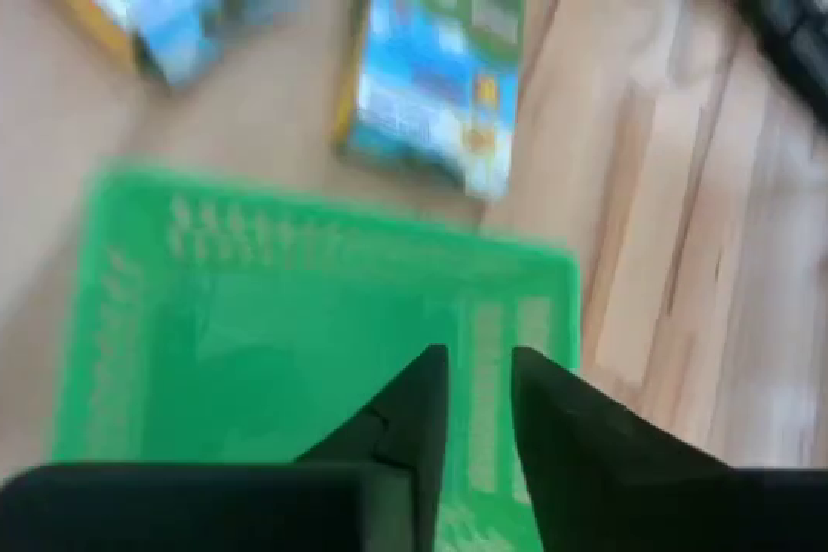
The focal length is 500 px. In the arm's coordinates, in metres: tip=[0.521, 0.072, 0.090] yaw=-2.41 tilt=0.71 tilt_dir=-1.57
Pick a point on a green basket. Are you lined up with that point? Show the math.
Green basket: pixel (255, 290)
Where the gripper would land, going straight down: (341, 358)
Error right in the image: about -0.034 m
Error up in the image: about 0.025 m
Image right, in the arm's axes = (cos(yaw), sin(yaw)) = (cos(-2.41), sin(-2.41)) = (-0.744, -0.668)
Image up, in the arm's axes = (-sin(yaw), cos(yaw)) = (0.668, -0.744)
Move = error right * image right + error up * image up = -0.034 * (-0.744, -0.668) + 0.025 * (0.668, -0.744) = (0.042, 0.004) m
Goal = tip + move = (0.521, 0.072) + (0.042, 0.004) = (0.563, 0.076) m
Distance to move = sqrt(0.042^2 + 0.004^2) = 0.042 m
Lined up (within 0.02 m)? 0.042 >= 0.02, so no
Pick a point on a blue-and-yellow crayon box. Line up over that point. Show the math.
Blue-and-yellow crayon box: pixel (433, 78)
Where the gripper would land, going straight down: (341, 358)
Error right in the image: about 0.024 m
Error up in the image: about 0.110 m
Image right, in the arm's axes = (cos(yaw), sin(yaw)) = (cos(-2.41), sin(-2.41)) = (-0.744, -0.668)
Image up, in the arm's axes = (-sin(yaw), cos(yaw)) = (0.668, -0.744)
Move = error right * image right + error up * image up = 0.024 * (-0.744, -0.668) + 0.110 * (0.668, -0.744) = (0.056, -0.098) m
Goal = tip + move = (0.521, 0.072) + (0.056, -0.098) = (0.577, -0.026) m
Distance to move = sqrt(0.056^2 + (-0.098)^2) = 0.113 m
Lined up before the move (within 0.02 m)? 0.113 >= 0.02, so no
